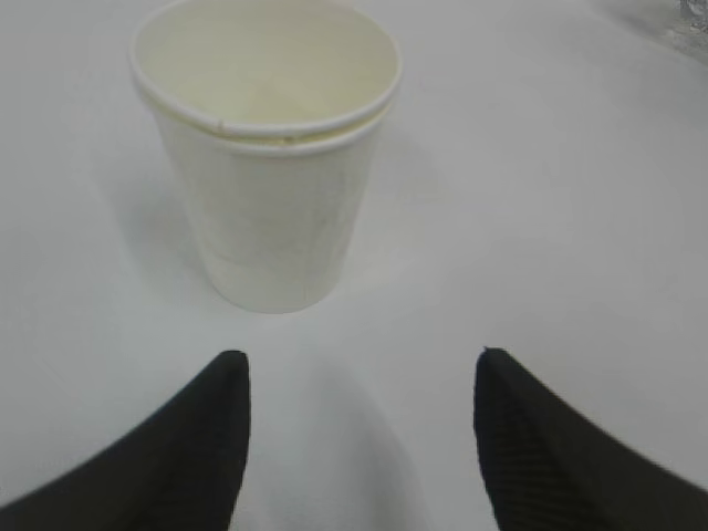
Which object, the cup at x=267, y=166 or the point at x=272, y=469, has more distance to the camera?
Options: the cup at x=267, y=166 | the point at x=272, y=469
the point at x=272, y=469
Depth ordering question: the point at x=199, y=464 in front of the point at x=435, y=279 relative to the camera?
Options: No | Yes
Yes
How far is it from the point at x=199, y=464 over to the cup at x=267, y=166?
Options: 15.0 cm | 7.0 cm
7.0 cm
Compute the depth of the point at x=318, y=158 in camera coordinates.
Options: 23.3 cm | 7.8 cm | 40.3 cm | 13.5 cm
13.5 cm
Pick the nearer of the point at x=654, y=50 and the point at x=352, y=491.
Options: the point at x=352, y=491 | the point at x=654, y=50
the point at x=352, y=491
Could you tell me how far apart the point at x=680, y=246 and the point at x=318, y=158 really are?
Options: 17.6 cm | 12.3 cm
17.6 cm
